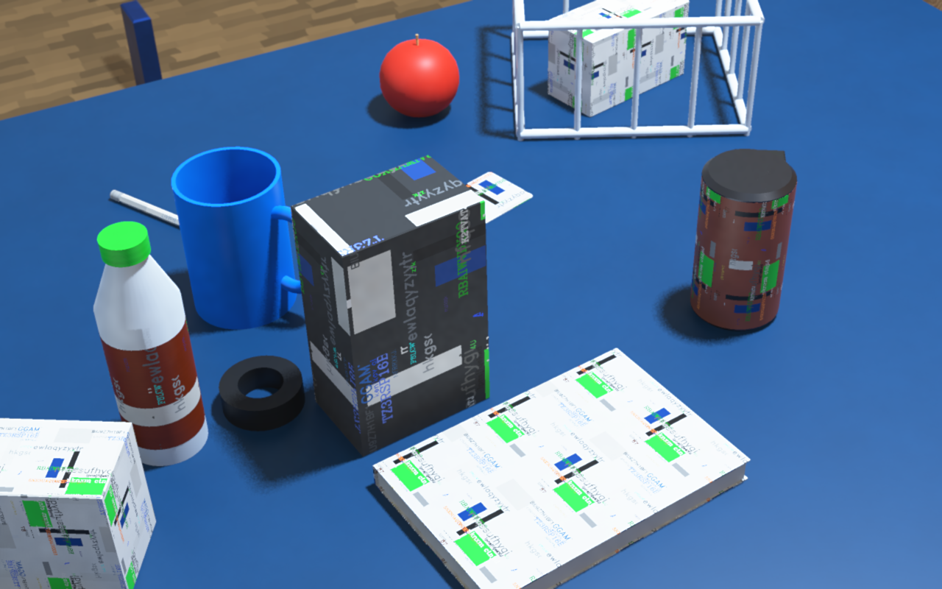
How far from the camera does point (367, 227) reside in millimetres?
831

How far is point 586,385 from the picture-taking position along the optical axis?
0.934 meters

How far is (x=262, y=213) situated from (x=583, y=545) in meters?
0.337

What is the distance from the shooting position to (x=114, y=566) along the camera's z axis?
80.1 cm

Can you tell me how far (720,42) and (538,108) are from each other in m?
0.211

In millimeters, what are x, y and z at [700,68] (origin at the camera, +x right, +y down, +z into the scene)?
(223, -219, 1318)

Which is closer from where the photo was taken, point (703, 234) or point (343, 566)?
point (343, 566)

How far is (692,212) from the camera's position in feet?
3.694

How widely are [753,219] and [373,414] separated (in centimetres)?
29.4

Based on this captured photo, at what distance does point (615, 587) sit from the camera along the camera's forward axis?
0.817 m

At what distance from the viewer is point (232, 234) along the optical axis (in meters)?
0.967

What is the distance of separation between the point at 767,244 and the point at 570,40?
356mm

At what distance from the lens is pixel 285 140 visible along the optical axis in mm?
1233

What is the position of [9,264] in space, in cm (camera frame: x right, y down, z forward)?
(-37.2, -2.4, 109.4)

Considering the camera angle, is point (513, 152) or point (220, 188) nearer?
point (220, 188)

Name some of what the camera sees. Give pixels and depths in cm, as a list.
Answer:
- mug (235, 236): 96.9 cm
- box (394, 300): 85.1 cm

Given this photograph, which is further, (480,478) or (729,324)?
(729,324)

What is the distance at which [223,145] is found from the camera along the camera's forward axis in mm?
1229
